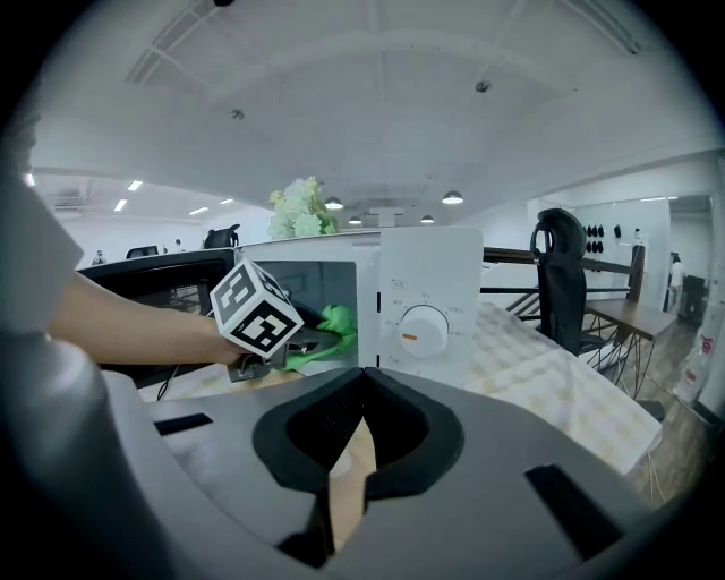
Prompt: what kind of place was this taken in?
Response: it looks like a big indoor office or lab space with a white ceiling and some desks and chairs.

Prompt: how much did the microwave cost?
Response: can't tell from a photo

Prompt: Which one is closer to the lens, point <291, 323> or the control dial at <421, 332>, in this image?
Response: The control dial at <421, 332>.

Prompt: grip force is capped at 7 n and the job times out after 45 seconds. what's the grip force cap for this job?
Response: 7 n

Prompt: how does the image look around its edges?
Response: it's a fisheye view, so the edges are curved and the corners go dark.

